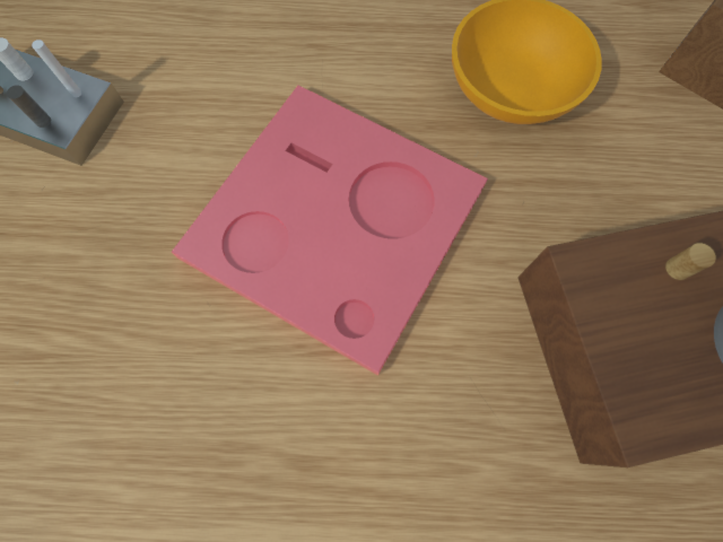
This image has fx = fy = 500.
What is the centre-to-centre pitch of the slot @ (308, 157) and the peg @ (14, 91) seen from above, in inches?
5.9
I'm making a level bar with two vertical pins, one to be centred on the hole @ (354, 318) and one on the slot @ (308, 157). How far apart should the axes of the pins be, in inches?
3.8
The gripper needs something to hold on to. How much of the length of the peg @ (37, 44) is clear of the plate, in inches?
1.5
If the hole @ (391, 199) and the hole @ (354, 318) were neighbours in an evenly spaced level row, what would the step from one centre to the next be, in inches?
2.8
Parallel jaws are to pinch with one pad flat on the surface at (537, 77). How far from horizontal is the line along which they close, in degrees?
90
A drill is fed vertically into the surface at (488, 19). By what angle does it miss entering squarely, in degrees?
68
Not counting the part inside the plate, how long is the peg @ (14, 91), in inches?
1.0
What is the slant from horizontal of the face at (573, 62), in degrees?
56
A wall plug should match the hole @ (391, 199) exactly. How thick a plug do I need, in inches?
1.9
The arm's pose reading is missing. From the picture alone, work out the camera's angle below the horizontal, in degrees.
71
